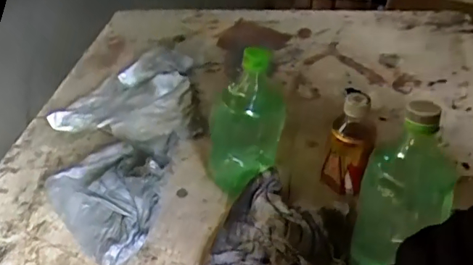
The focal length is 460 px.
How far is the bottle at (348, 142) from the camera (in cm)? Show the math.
Endpoints: (363, 92), (338, 194)
True span ≈ 12.9 cm
Apparent span = √((363 − 338)² + (194 − 92)²) = 105 px
Depth = focal length × true span ÷ apparent span = 460 × 12.9 ÷ 105 = 56.5 cm
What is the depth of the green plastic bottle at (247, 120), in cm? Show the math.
Endpoints: (265, 48), (229, 192)
True span ≈ 18.2 cm
Apparent span = √((265 − 229)² + (192 − 48)²) = 148 px
Depth = focal length × true span ÷ apparent span = 460 × 18.2 ÷ 148 = 56.6 cm
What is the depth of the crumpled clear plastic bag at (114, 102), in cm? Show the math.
Endpoints: (65, 132), (186, 55)
True span ≈ 25.1 cm
Apparent span = √((186 − 65)² + (132 − 55)²) = 143 px
Depth = focal length × true span ÷ apparent span = 460 × 25.1 ÷ 143 = 80.7 cm
